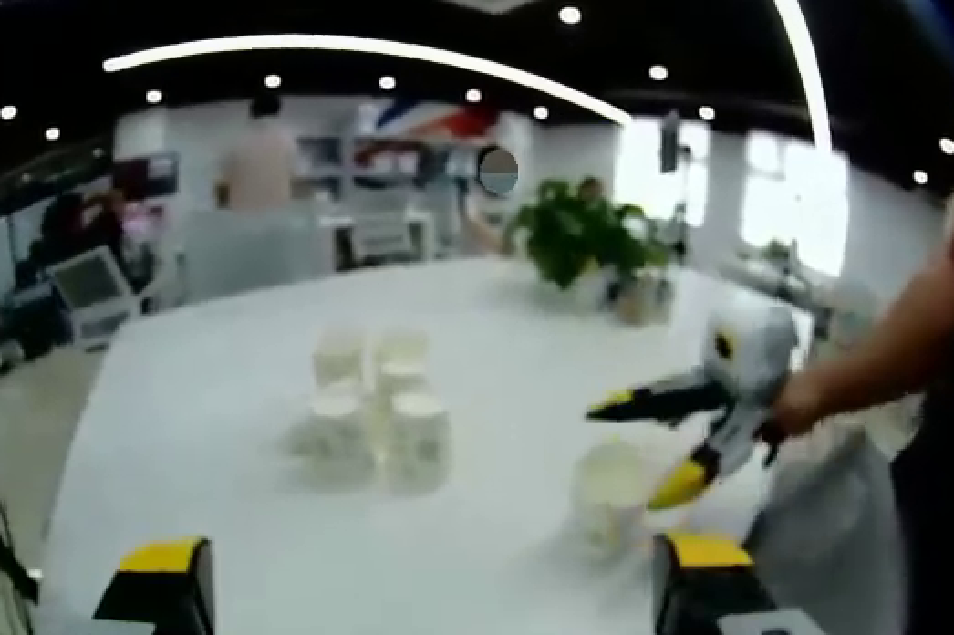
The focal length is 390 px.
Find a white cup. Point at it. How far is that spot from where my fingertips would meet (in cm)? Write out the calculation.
Where the fingertips would meet: at (414, 526), depth ~ 12.4 cm
White cup: at (422, 433), depth ~ 34.4 cm
Forward = object depth - fingertip depth = 34.4 - 12.4 = 22.0 cm
Right of the fingertips ~ 0.3 cm
Down from the fingertips ~ 0.0 cm
Distance = sqrt(forward**2 + right**2 + down**2) = sqrt(22.0**2 + 0.3**2 + 0.0**2) = 22.0 cm
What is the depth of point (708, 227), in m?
3.954
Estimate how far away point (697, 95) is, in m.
2.945
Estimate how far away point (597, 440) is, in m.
0.433
